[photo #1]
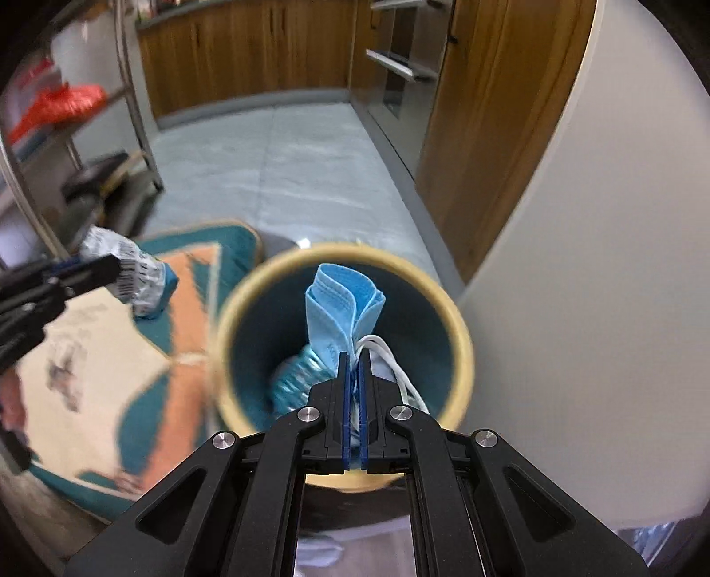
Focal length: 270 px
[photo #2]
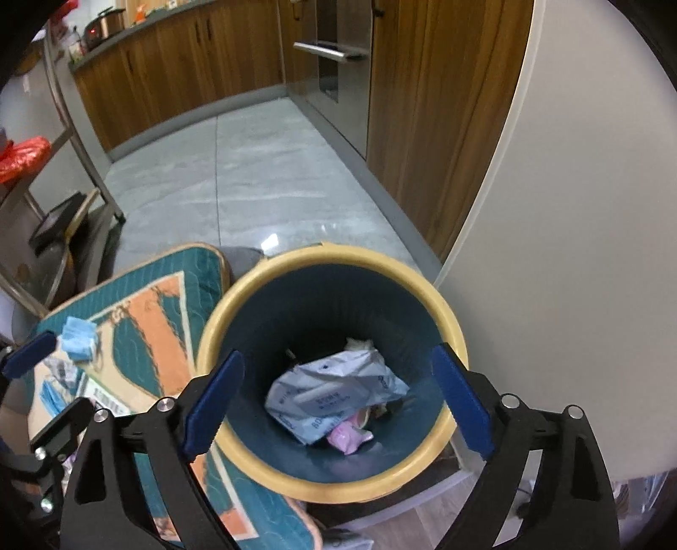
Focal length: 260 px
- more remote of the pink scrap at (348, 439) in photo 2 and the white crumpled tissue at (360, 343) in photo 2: The white crumpled tissue.
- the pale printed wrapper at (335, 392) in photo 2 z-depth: 12.5 inches.
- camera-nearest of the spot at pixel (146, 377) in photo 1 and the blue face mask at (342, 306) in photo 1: The blue face mask at (342, 306) in photo 1.
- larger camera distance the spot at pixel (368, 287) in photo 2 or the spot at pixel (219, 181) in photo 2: The spot at pixel (219, 181) in photo 2.
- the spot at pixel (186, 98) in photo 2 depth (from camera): 39.9 inches.
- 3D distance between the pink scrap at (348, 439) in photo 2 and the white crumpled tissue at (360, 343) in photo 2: 6.1 inches.
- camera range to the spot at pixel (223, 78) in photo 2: 40.2 inches.
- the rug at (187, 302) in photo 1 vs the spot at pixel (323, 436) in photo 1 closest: The spot at pixel (323, 436) in photo 1.
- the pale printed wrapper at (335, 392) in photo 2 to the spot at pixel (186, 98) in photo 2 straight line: 63.3 inches.
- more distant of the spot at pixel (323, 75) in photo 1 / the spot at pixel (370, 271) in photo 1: The spot at pixel (323, 75) in photo 1.
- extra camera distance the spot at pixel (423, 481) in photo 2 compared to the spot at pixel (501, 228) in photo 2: 6.5 inches.
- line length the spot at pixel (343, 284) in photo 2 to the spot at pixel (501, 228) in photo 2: 7.4 inches.
